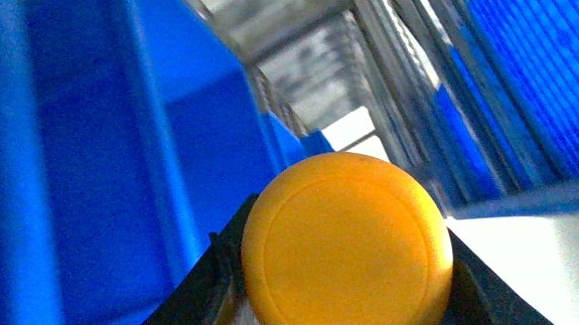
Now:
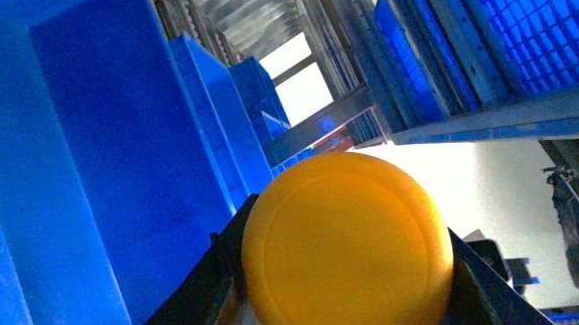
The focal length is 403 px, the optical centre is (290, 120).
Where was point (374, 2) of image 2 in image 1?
[435, 88]
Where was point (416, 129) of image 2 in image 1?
[475, 205]
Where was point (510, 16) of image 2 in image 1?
[553, 112]
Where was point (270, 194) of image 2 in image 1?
on the gripper
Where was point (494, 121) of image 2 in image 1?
[540, 201]
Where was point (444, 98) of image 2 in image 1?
[501, 178]
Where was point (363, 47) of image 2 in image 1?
[424, 127]
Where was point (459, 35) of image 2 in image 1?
[509, 125]
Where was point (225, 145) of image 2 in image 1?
hidden
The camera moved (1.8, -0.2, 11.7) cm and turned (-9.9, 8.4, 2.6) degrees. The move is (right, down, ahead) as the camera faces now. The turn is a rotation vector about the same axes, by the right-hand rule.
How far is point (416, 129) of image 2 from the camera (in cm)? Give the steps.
In image 1: (475, 205)
Lens distortion: small
Corrected for the turn = (475, 205) rotated by (9.9, -8.4, -2.6) degrees = (407, 125)
Shift in x = 407 - 416 = -9 px, too small to triangulate
Estimated depth ~ 80.8 cm
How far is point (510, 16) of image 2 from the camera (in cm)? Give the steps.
In image 1: (553, 112)
Lens distortion: small
Corrected for the turn = (553, 112) rotated by (9.9, -8.4, -2.6) degrees = (478, 35)
Shift in x = 478 - 510 = -32 px
Pixels from centre = 478 - 290 = 188 px
Depth = (focal length * move right - pixels from centre * move ahead) / shift = (403 * 1.8 - 188 * 11.7) / (-32) = (725.4 - 2199.6) / (-32) = -1474.2 / (-32) = 46.1 cm
